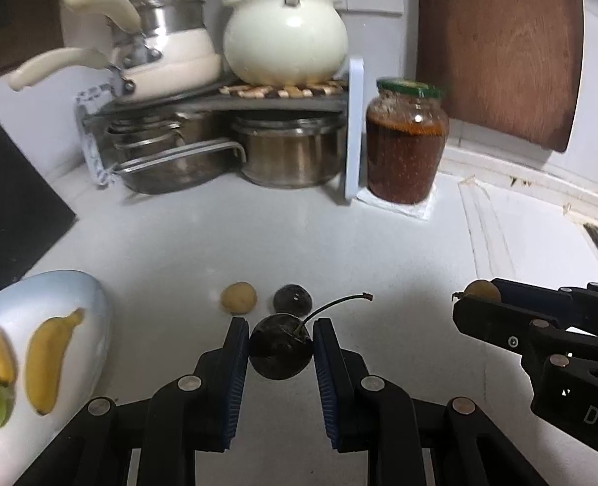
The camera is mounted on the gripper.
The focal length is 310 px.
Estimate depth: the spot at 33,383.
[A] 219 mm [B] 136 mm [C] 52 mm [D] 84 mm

[B]

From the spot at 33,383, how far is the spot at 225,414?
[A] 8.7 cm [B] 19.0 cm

[B]

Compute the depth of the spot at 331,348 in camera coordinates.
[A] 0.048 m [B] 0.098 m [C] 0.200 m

[B]

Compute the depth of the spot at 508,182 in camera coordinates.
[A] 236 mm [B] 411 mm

[B]

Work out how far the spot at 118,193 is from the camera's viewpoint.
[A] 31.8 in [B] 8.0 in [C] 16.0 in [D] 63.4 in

[C]

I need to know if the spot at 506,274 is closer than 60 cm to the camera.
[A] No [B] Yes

[B]

